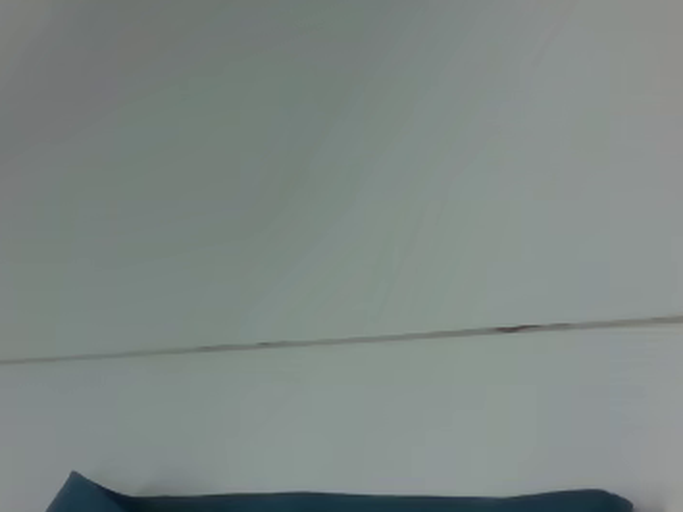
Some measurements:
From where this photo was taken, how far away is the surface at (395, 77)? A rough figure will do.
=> Roughly 61 cm.
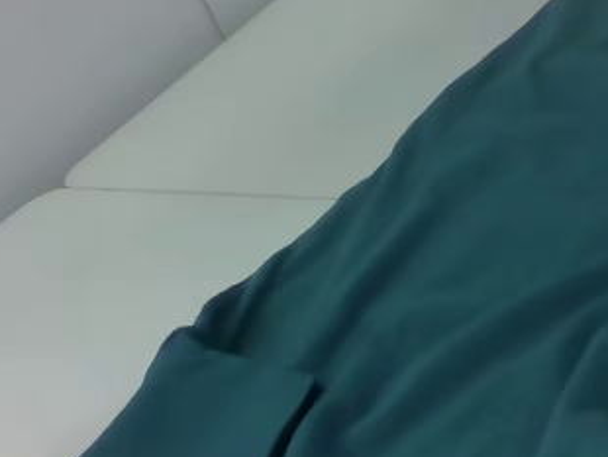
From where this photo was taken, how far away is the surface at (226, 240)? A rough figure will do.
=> Roughly 67 cm.
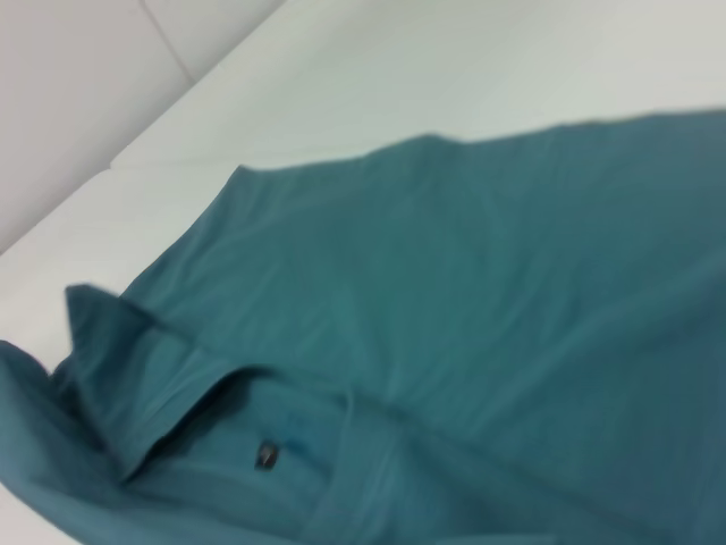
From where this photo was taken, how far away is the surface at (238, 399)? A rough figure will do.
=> Roughly 42 cm.
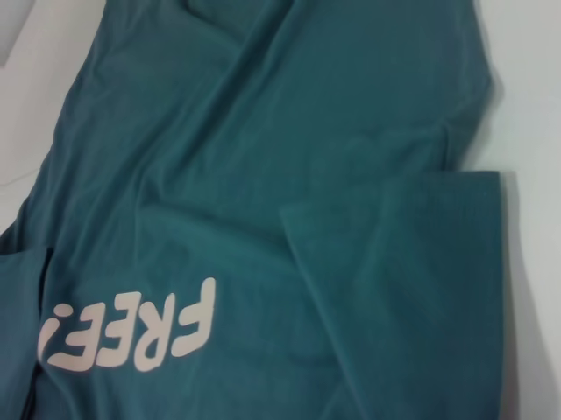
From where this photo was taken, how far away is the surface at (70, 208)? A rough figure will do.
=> Roughly 51 cm.
